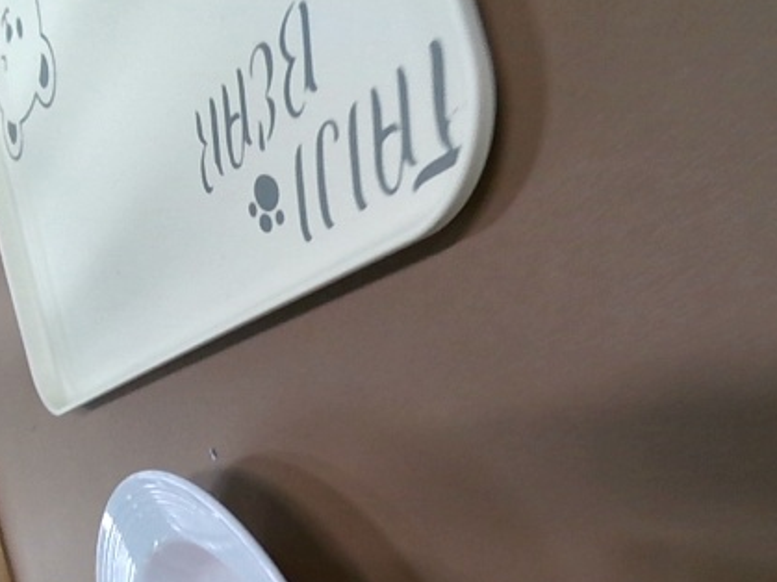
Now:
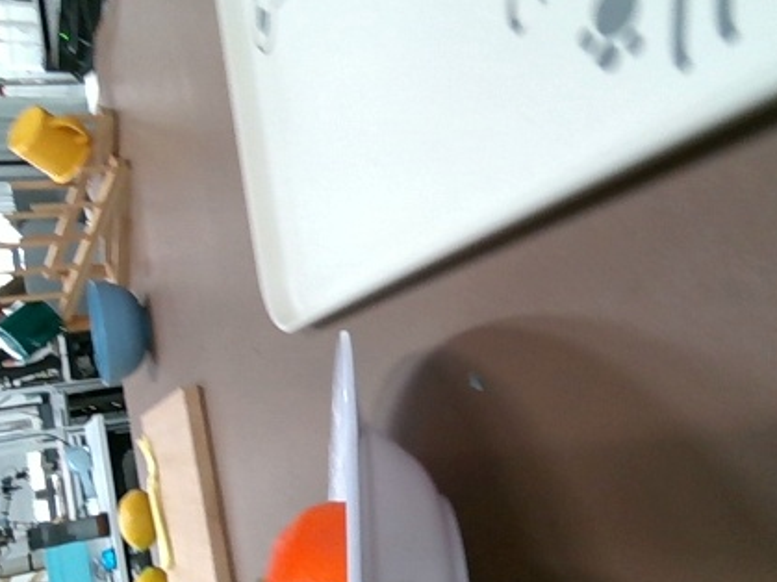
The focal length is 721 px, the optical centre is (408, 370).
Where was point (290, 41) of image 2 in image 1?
[38, 156]
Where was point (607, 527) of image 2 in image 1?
[308, 559]
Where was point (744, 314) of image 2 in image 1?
[362, 405]
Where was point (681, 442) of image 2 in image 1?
[341, 493]
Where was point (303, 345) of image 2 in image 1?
[76, 422]
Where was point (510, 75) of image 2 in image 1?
[207, 222]
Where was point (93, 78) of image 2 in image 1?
out of view
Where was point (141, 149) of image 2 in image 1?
out of view
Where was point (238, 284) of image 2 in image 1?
[10, 364]
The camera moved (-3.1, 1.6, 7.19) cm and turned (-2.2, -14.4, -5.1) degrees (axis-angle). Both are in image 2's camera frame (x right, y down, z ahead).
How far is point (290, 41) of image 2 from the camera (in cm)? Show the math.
Match in image 1: (38, 156)
Lens distortion: small
With the camera's turn undone = (38, 156) rotated by (2.2, 14.4, 5.1) degrees = (261, 123)
Parallax in y = 123 − 41 = 82 px
Pixels from centre = 123 − 370 = -247 px
Depth = (focal length × move down − pixels from centre × move ahead) ÷ parallax = (721 × 1.6 − (-247) × 7.19) ÷ 82 = (1153.6 − (-1775.93)) ÷ 82 = 2929.53 ÷ 82 = 35.7 cm
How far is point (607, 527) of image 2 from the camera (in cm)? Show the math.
Match in image 1: (308, 559)
Lens distortion: small
With the camera's turn undone = (308, 559) rotated by (2.2, 14.4, 5.1) degrees = (475, 527)
Parallax in x = 475 − 607 = -132 px
Pixels from centre = 475 − 408 = 67 px
Depth = (focal length × move right − pixels from centre × move ahead) ÷ parallax = (721 × (-3.1) − 67 × 7.19) ÷ (-132) = (-2235.1 − 481.73) ÷ (-132) = -2716.83 ÷ (-132) = 20.6 cm
